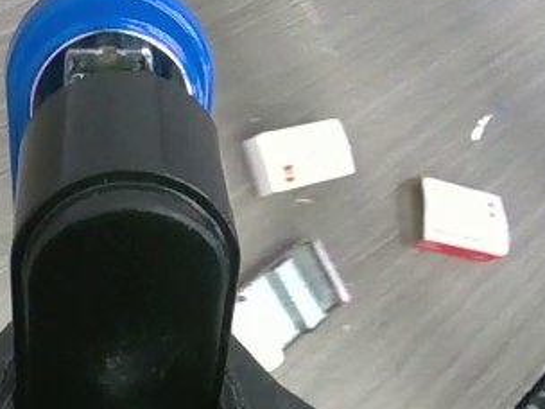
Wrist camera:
dist the surface at column 325, row 257 to the surface at column 481, row 302: 13.9 cm
depth of the surface at column 481, row 302: 49.6 cm
the surface at column 233, row 248 depth from viewpoint: 9.0 cm
the surface at column 250, row 221 distance to camera: 39.6 cm
depth to the surface at column 325, row 257: 40.3 cm
